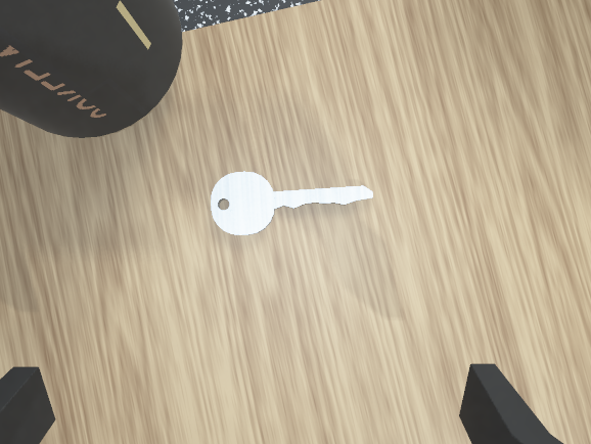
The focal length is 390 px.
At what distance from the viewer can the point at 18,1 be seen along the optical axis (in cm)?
7.5

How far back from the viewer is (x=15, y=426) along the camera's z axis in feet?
0.301

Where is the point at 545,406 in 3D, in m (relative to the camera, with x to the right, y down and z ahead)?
(0.083, 0.061, 0.128)

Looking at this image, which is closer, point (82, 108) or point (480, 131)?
point (82, 108)

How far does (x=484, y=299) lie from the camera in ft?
0.431

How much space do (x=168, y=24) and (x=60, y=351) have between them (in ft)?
0.367

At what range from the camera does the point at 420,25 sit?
5.51 inches

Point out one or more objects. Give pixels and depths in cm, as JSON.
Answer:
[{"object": "key", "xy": [264, 202], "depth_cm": 13.3}]

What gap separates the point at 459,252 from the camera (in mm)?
133

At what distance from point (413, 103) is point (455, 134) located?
0.018 metres

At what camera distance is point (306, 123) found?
138 mm

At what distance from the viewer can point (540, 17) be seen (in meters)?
0.139

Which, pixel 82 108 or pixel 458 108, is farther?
pixel 458 108

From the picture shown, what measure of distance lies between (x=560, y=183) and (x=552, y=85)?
0.115 ft

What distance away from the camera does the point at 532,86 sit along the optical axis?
137 millimetres

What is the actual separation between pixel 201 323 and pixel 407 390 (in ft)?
0.237

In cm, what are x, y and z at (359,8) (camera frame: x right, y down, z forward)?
(2.3, -7.6, 14.1)
